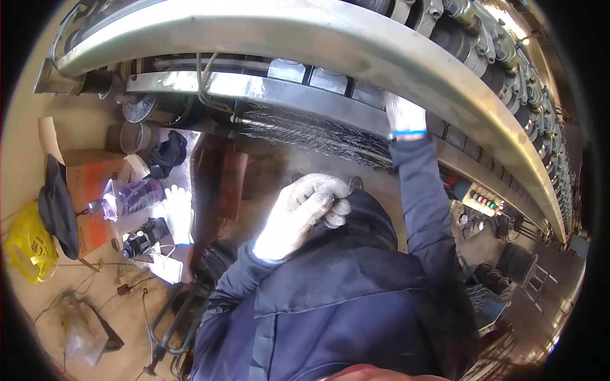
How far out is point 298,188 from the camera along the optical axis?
9.86 inches

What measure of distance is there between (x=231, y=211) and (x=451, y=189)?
1.063 m

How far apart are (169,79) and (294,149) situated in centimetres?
105.2

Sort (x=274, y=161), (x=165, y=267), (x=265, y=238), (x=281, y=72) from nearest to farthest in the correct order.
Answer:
1. (x=265, y=238)
2. (x=281, y=72)
3. (x=165, y=267)
4. (x=274, y=161)

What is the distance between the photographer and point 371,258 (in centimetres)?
25.9

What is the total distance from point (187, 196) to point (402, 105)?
0.721 meters

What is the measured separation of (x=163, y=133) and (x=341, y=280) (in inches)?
30.26

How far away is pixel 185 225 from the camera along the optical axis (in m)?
0.657

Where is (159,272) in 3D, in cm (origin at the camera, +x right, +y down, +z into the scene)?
(-65.7, 39.1, 70.5)

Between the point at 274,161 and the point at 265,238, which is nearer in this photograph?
the point at 265,238

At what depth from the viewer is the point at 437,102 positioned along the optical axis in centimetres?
13.2

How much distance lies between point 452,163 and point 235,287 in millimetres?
557

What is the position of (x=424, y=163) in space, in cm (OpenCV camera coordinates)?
(18.6, -4.0, 24.0)

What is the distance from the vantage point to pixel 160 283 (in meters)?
1.286

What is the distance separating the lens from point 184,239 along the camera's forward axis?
660mm

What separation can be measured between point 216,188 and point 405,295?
105.4cm

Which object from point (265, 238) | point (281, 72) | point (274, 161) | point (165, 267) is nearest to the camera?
point (265, 238)

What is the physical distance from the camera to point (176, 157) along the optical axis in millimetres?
599

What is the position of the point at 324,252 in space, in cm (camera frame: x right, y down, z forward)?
(4.5, 9.9, 30.2)

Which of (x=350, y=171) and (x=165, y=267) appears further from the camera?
(x=350, y=171)

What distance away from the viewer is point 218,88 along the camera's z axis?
0.323m

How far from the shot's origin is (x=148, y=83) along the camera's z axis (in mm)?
310
